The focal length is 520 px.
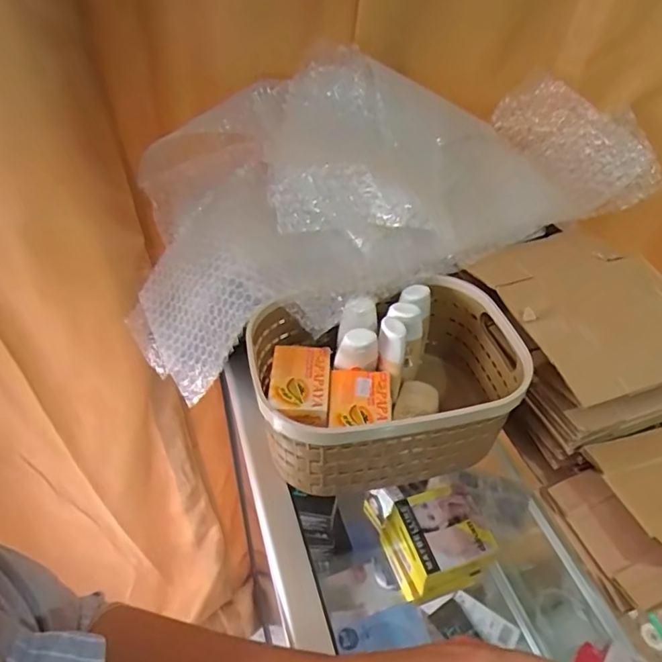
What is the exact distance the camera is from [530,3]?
530 mm

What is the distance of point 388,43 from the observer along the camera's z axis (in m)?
0.558

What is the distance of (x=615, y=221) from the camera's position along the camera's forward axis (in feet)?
2.231

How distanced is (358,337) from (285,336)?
0.084m

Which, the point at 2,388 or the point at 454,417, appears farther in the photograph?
the point at 2,388

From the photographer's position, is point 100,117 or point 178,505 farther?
point 178,505

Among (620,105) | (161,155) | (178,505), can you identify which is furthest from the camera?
(178,505)

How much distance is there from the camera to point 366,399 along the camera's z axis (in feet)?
1.433

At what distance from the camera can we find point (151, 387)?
2.345ft

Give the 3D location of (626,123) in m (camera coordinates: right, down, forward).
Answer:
(0.305, -0.214, 0.539)

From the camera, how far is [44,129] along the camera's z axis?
476mm

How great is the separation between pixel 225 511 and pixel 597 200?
0.875 meters

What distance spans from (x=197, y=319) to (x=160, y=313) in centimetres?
6.5

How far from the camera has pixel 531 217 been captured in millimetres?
522

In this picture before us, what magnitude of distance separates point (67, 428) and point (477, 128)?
0.630 m

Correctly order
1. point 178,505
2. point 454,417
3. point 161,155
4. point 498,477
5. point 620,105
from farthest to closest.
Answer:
1. point 178,505
2. point 498,477
3. point 620,105
4. point 161,155
5. point 454,417

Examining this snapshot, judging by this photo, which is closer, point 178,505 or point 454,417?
point 454,417

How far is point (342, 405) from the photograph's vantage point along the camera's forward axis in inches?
17.00

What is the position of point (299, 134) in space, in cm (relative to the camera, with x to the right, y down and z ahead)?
(-3.3, -20.6, 54.7)

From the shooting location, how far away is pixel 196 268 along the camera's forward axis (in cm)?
51.5

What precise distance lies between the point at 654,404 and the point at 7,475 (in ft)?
2.442

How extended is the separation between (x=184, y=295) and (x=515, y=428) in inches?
13.16

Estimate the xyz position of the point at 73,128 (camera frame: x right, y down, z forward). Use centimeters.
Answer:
(-23.1, -18.1, 46.8)
